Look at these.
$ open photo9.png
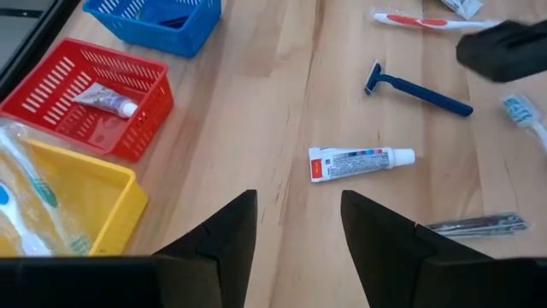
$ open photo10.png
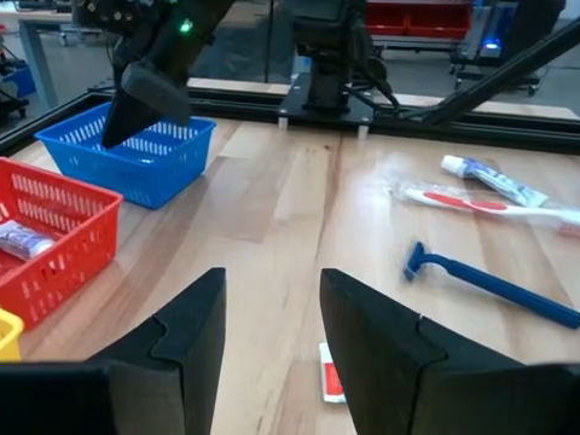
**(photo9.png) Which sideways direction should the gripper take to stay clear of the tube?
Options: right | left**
left

